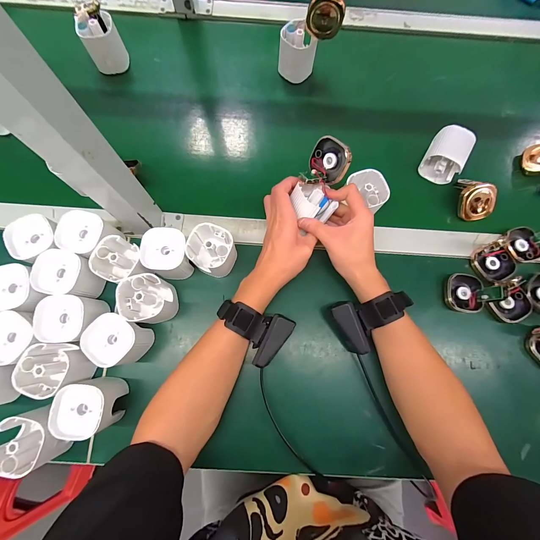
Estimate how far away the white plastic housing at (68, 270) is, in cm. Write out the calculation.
Edge pixels: (30, 275), (106, 281)
True span ≈ 9.8 cm
Span in the image = √((106 − 30)² + (281 − 275)²) = 76 px
Focal length ≈ 280 px
Depth = focal length × true span ÷ span in the image = 280 × 9.8 ÷ 76 = 36.1 cm
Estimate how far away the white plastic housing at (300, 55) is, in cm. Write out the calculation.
Edge pixels: (300, 19), (295, 84)
True span ≈ 10.9 cm
Span in the image = √((300 − 295)² + (84 − 19)²) = 65 px
Depth = focal length × true span ÷ span in the image = 280 × 10.9 ÷ 65 = 47.0 cm
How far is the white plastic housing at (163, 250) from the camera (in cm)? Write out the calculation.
Edge pixels: (139, 260), (188, 260)
True span ≈ 6.5 cm
Span in the image = 188 − 139 = 49 px
Depth = focal length × true span ÷ span in the image = 280 × 6.5 ÷ 49 = 37.1 cm
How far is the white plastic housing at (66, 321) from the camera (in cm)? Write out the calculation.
Edge pixels: (34, 311), (110, 311)
True span ≈ 9.4 cm
Span in the image = 110 − 34 = 76 px
Depth = focal length × true span ÷ span in the image = 280 × 9.4 ÷ 76 = 34.6 cm
